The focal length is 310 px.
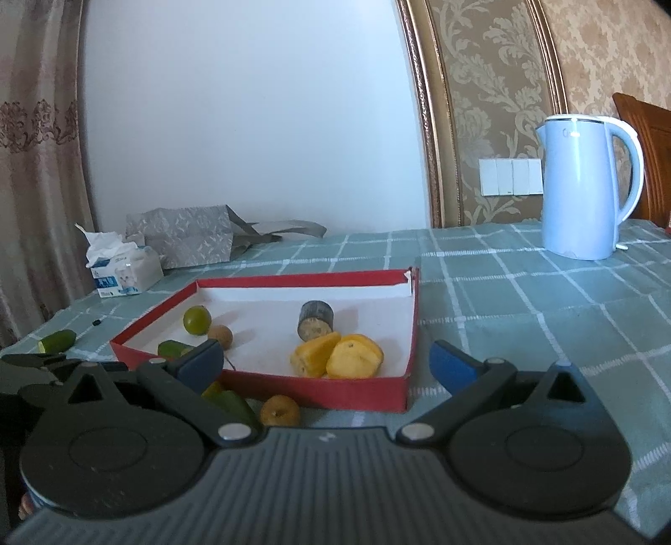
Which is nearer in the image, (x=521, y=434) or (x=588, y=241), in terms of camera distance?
(x=521, y=434)

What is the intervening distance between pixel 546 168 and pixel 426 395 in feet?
1.487

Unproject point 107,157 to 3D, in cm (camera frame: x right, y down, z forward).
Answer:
(-85.7, -42.9, 95.5)

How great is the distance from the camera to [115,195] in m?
1.000

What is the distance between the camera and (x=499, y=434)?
0.050 metres

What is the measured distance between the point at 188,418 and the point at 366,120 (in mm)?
828

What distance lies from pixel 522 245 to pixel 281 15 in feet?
2.857

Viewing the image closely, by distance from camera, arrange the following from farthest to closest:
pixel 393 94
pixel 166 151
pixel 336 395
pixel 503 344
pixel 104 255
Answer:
pixel 166 151, pixel 393 94, pixel 104 255, pixel 503 344, pixel 336 395

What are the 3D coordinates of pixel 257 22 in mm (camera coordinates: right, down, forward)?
(-206, -729, 709)

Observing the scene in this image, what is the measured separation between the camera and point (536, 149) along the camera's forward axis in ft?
1.993

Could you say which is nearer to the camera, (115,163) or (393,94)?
(393,94)

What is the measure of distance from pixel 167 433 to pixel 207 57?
3.454 feet

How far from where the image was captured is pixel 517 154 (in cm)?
62.5

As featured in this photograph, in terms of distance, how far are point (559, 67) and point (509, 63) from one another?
0.158 meters

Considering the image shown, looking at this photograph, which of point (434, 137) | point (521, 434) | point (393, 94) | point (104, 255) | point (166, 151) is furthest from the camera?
point (166, 151)

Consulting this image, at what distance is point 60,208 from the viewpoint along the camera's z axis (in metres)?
0.857

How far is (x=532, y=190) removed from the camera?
2.107 feet

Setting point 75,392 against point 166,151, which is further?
point 166,151

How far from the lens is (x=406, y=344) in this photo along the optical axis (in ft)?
0.918

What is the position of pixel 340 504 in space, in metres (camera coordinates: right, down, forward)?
(0.002, 0.037, 0.038)

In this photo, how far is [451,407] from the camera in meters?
0.064

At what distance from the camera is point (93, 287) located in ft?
3.340

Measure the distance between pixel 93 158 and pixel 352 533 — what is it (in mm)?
1432
